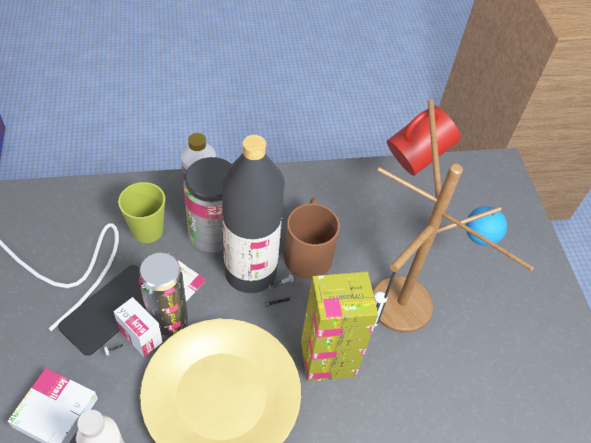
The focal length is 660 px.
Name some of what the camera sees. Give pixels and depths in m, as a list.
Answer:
- plate (221, 386): 0.981 m
- mug (312, 231): 1.134 m
- bottle (251, 218): 0.917 m

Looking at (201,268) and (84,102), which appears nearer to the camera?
(201,268)

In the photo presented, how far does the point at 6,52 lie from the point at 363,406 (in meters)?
2.26

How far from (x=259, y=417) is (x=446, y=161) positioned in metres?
0.62

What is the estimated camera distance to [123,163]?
2.30 meters

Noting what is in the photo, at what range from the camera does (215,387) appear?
3.212ft

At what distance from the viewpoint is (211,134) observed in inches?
94.97

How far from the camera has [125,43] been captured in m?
2.68

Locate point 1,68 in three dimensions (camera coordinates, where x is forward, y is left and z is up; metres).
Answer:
(2.544, 1.150, 0.600)

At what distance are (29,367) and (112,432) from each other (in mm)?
245

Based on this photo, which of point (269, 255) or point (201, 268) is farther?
point (201, 268)

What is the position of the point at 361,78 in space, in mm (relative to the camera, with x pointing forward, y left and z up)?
(2644, -260, 568)

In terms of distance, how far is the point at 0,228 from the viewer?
1.12 metres

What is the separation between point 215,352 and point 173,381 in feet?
0.25

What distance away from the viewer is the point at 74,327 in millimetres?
1014

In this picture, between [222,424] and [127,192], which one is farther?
[127,192]

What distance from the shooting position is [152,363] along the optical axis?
974 millimetres

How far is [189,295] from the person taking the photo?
3.512 ft
